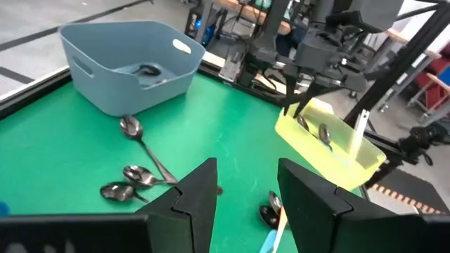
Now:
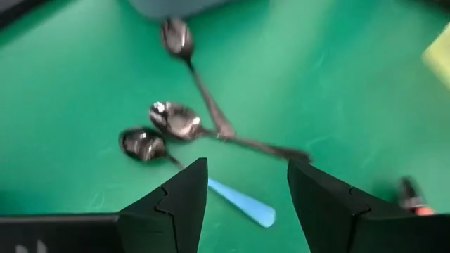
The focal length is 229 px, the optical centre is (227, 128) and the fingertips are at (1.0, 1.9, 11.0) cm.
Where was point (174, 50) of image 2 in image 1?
[132, 134]
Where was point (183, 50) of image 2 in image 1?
[137, 134]
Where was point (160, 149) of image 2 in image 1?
[131, 193]
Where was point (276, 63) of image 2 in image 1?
[195, 138]
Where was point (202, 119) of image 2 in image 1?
[154, 174]
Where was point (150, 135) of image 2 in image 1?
[122, 186]
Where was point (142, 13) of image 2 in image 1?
[105, 112]
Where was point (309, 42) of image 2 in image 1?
[213, 125]
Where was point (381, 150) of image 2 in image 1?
[260, 180]
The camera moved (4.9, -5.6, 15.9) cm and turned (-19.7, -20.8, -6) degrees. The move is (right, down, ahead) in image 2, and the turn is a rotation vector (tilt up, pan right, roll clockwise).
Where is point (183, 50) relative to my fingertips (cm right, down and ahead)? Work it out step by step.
Same point in image 1: (137, 134)
Lens distortion: small
Without the rotation = (137, 134) rotated by (19.7, 20.8, 6) degrees = (227, 49)
Parallax in x = 227 − 183 = 44 px
Pixels from centre = 227 − 227 = 0 px
Depth = (focal length × move right − pixels from centre × move ahead) / parallax = (229 × 4.9 − 0 × 15.9) / 44 = (1122.1 − 0) / 44 = 1122.1 / 44 = 25.5 cm
Right of the camera = (x − centre x) × depth / focal length = (183 − 227) × 25.5 / 229 = -4.9 cm
Down from the camera = (y − centre y) × depth / focal length = (50 − 128) × 25.5 / 229 = -8.7 cm
From the fingertips = (right, down, depth) − fingertips = (-4.9, -8.7, 25.5) − (1.0, 1.9, 11.0) = (-5.9, -10.6, 14.5) cm
Would closing now pinch that exact spot? no
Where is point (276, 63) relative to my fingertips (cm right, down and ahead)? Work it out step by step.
Same point in image 1: (195, 138)
Lens distortion: small
Without the rotation = (195, 138) rotated by (19.7, 20.8, 6) degrees = (284, 57)
Parallax in x = 284 − 276 = 8 px, too small to triangulate
Estimated depth ≈ 29.0 cm
Right of the camera = (x − centre x) × depth / focal length = (276 − 227) × 29.0 / 229 = 6.2 cm
Down from the camera = (y − centre y) × depth / focal length = (63 − 128) × 29.0 / 229 = -8.2 cm
From the fingertips = (right, down, depth) − fingertips = (6.2, -8.2, 29.0) − (1.0, 1.9, 11.0) = (5.2, -10.1, 18.0) cm
Would closing now pinch that exact spot? no
